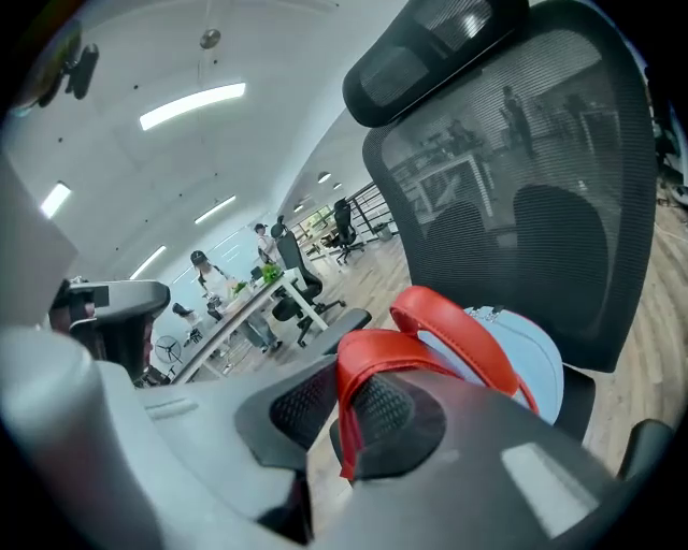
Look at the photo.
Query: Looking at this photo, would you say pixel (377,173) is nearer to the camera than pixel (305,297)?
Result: yes
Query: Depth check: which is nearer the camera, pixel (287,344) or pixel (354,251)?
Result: The closer one is pixel (287,344).
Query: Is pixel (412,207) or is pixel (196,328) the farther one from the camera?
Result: That's pixel (196,328).
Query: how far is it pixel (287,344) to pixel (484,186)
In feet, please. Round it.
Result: They're about 7 feet apart.
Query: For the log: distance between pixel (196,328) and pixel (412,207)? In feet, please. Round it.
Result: Approximately 17 feet.
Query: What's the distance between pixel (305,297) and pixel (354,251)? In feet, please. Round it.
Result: Looks like 7 feet.
